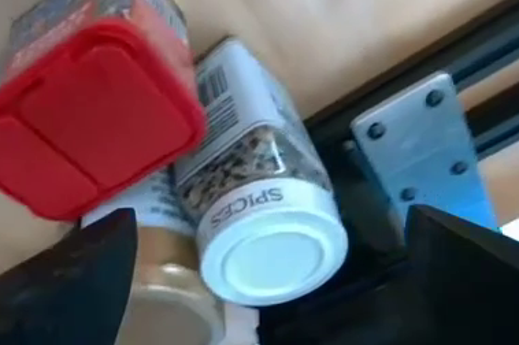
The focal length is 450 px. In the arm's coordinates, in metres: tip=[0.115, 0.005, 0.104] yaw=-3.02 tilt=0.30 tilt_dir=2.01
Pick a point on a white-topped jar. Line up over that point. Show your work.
White-topped jar: pixel (269, 238)
Spot straight below the gripper: (243, 116)
Error right in the image: about 0.003 m
Error up in the image: about -0.015 m
Image right, in the arm's axes = (cos(yaw), sin(yaw)) = (cos(-3.02), sin(-3.02)) = (-0.993, -0.121)
Image up, in the arm's axes = (-sin(yaw), cos(yaw)) = (0.121, -0.993)
Move = error right * image right + error up * image up = 0.003 * (-0.993, -0.121) + (-0.015) * (0.121, -0.993) = (-0.005, 0.015) m
New position = tip + move = (0.115, 0.005) + (-0.005, 0.015) = (0.110, 0.020) m
Length of the move = sqrt((-0.005)^2 + 0.015^2) = 0.016 m
Lined up already (within 0.02 m)? 0.016 < 0.02, so yes
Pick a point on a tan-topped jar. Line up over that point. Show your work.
Tan-topped jar: pixel (155, 300)
Spot straight below the gripper: (243, 116)
Error right in the image: about -0.031 m
Error up in the image: about -0.034 m
Image right, in the arm's axes = (cos(yaw), sin(yaw)) = (cos(-3.02), sin(-3.02)) = (-0.993, -0.121)
Image up, in the arm's axes = (-sin(yaw), cos(yaw)) = (0.121, -0.993)
Move = error right * image right + error up * image up = -0.031 * (-0.993, -0.121) + (-0.034) * (0.121, -0.993) = (0.027, 0.038) m
New position = tip + move = (0.115, 0.005) + (0.027, 0.038) = (0.142, 0.043) m
Length of the move = sqrt(0.027^2 + 0.038^2) = 0.047 m
Lined up already (within 0.02 m)? 0.047 >= 0.02, so no
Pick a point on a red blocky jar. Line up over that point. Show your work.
Red blocky jar: pixel (77, 115)
Spot straight below the gripper: (243, 116)
Error right in the image: about -0.048 m
Error up in the image: about 0.017 m
Image right, in the arm's axes = (cos(yaw), sin(yaw)) = (cos(-3.02), sin(-3.02)) = (-0.993, -0.121)
Image up, in the arm's axes = (-sin(yaw), cos(yaw)) = (0.121, -0.993)
Move = error right * image right + error up * image up = -0.048 * (-0.993, -0.121) + 0.017 * (0.121, -0.993) = (0.050, -0.011) m
New position = tip + move = (0.115, 0.005) + (0.050, -0.011) = (0.165, -0.006) m
Length of the move = sqrt(0.050^2 + (-0.011)^2) = 0.051 m
Lined up already (within 0.02 m)? 0.051 >= 0.02, so no
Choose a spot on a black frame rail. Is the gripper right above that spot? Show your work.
Black frame rail: pixel (503, 60)
Spot straight below the gripper: (243, 116)
Error right in the image: about 0.131 m
Error up in the image: about -0.009 m, ignoring height (the point only appears above the landing spot because of the viewpoint)
Image right, in the arm's axes = (cos(yaw), sin(yaw)) = (cos(-3.02), sin(-3.02)) = (-0.993, -0.121)
Image up, in the arm's axes = (-sin(yaw), cos(yaw)) = (0.121, -0.993)
Move = error right * image right + error up * image up = 0.131 * (-0.993, -0.121) + (-0.009) * (0.121, -0.993) = (-0.131, -0.007) m
New position = tip + move = (0.115, 0.005) + (-0.131, -0.007) = (-0.016, -0.002) m
Length of the move = sqrt((-0.131)^2 + (-0.007)^2) = 0.131 m
Lined up (within 0.02 m)? 0.131 >= 0.02, so no
